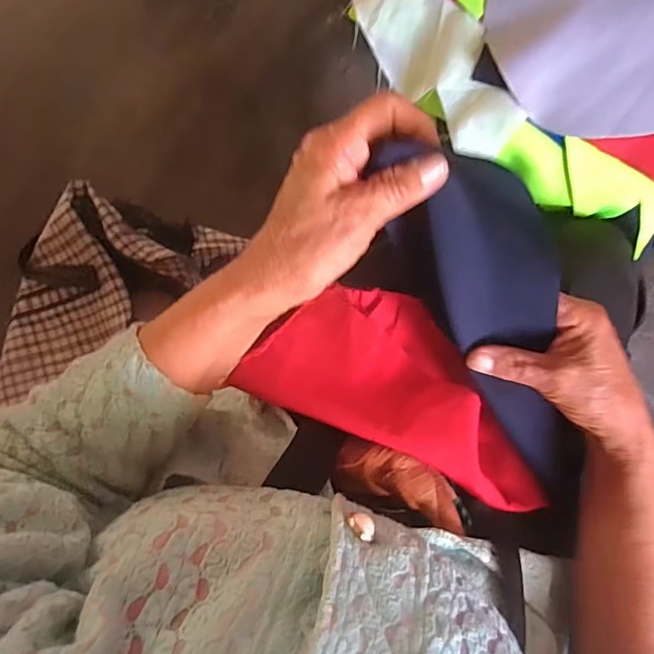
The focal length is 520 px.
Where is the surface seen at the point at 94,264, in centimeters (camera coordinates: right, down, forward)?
(-32.2, -8.5, 75.6)

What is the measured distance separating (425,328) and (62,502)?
0.260 meters

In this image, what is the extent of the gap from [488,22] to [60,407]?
0.386 metres

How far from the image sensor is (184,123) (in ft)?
2.921

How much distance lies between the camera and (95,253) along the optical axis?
0.755 metres

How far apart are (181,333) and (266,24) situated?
2.550ft

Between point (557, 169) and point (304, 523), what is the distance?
1.096 ft

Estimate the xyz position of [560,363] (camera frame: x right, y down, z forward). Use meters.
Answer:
(0.145, 0.024, 0.315)

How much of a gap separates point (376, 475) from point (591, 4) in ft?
1.153

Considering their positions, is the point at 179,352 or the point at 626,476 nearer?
the point at 179,352

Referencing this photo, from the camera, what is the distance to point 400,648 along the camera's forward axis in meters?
0.210

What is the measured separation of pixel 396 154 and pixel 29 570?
0.255 m

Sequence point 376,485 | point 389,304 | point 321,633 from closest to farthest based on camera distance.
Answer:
point 321,633, point 376,485, point 389,304

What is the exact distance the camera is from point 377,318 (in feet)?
1.269

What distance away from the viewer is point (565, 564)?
1.268 feet

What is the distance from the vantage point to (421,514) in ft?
1.104

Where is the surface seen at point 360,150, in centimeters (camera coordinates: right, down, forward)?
(1.8, -8.6, 26.4)

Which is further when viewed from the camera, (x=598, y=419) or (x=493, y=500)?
(x=493, y=500)

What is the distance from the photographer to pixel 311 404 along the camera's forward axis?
0.359 metres

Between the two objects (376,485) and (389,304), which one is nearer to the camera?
(376,485)

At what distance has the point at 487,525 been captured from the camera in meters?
0.359

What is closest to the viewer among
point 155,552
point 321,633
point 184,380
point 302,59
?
point 321,633

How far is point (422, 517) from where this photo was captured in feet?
1.104
